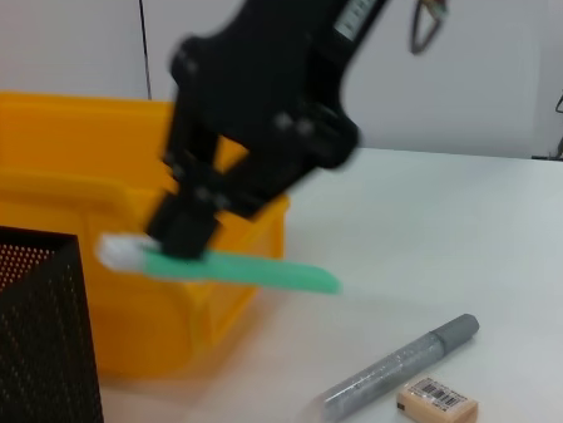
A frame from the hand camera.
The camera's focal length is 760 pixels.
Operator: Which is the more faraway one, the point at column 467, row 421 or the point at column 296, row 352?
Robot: The point at column 296, row 352
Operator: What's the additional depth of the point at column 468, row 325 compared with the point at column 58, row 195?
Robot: Approx. 7.1 centimeters
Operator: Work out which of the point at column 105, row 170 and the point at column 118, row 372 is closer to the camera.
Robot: The point at column 118, row 372
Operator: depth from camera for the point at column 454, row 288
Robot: Approx. 50.6 centimeters
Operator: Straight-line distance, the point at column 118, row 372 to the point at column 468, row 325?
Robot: Approx. 19.8 centimeters
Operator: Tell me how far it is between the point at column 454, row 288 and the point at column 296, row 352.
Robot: Approx. 12.5 centimeters
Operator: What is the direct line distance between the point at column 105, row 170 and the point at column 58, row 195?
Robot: Approx. 14.3 centimeters
